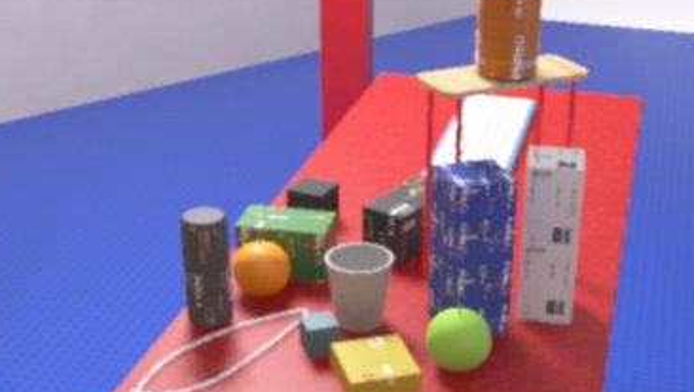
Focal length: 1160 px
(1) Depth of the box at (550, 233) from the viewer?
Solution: about 1.33 meters
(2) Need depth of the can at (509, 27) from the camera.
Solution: about 1.32 meters
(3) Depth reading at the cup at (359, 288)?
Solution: about 1.33 meters
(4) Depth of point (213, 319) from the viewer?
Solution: about 1.36 meters
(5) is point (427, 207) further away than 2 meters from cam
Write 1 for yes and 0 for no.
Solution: 0
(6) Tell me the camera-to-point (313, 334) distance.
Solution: about 1.30 meters
